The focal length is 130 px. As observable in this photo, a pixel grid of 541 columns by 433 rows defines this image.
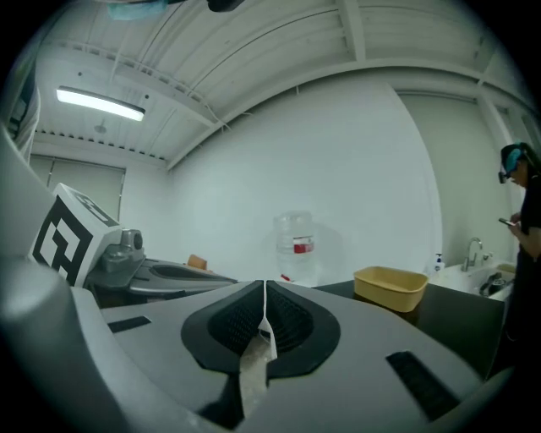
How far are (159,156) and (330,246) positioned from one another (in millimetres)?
3478

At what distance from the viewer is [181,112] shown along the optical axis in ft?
4.234

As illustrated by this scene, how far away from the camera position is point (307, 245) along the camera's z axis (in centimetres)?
74.8

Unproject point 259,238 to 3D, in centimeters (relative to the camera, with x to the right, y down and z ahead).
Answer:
(-9.1, 20.1, 120.9)

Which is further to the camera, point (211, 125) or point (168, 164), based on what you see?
point (168, 164)

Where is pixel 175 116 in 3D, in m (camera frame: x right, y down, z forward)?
(-1.359, -1.473, 1.317)

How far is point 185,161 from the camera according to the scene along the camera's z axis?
85.31 inches

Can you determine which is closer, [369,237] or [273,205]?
[369,237]

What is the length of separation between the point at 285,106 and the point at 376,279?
1.620m

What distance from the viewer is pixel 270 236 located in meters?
1.152

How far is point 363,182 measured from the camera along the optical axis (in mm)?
782

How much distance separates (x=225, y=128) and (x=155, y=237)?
2.486 m

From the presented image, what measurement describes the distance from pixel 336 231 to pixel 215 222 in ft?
4.495

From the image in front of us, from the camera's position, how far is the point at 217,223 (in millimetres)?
1526

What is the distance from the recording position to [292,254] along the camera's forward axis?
755 mm

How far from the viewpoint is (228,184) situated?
146.1cm

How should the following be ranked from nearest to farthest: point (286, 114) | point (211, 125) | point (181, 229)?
1. point (286, 114)
2. point (211, 125)
3. point (181, 229)
